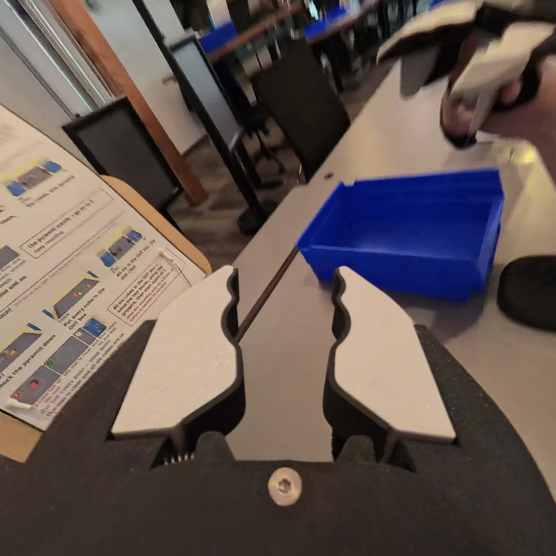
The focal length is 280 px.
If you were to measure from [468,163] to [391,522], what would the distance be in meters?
0.86

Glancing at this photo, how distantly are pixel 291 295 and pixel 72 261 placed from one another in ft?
1.19

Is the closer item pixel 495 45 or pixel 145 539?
pixel 145 539

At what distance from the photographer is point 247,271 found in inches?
27.72

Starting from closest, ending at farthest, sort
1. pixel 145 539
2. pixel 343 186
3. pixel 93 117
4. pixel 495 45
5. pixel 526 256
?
pixel 145 539, pixel 495 45, pixel 526 256, pixel 343 186, pixel 93 117

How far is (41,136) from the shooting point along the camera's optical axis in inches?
15.89

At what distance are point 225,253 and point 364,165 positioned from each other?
1.54 m

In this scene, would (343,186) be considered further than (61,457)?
Yes

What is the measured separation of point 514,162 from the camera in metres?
0.64

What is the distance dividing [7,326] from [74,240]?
0.12 m

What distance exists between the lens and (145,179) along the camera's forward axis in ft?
3.04

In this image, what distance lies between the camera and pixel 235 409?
0.07 meters

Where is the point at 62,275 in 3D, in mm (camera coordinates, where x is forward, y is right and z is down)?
(375, -272, -1)

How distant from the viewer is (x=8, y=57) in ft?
9.84

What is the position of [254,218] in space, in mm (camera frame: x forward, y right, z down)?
(2339, -176, -475)

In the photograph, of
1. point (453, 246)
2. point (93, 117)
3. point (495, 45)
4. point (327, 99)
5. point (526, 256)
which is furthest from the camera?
point (327, 99)

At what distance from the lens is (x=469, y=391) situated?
0.07 meters

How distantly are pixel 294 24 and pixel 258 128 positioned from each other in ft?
2.91

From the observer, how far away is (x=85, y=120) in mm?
768

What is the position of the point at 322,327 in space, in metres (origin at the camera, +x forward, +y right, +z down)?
(0.494, 0.081, 0.089)

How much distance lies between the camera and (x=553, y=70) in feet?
0.85

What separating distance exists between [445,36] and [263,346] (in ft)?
1.51

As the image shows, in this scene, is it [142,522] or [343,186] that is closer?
[142,522]
